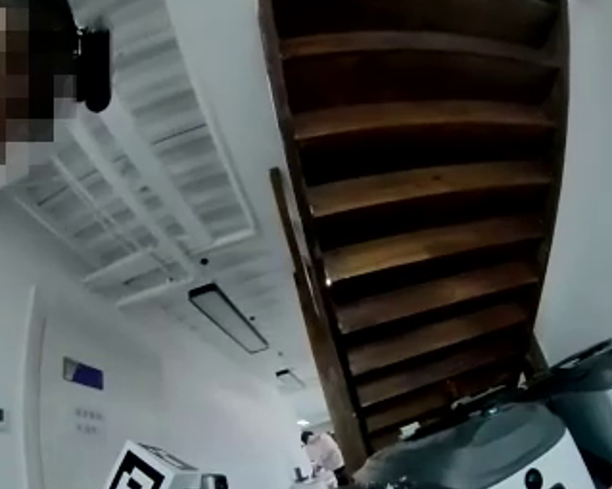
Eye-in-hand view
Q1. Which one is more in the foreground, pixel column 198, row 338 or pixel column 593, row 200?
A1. pixel column 593, row 200

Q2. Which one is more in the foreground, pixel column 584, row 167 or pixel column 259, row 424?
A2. pixel column 584, row 167

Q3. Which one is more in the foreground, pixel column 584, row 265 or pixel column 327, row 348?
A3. pixel column 584, row 265

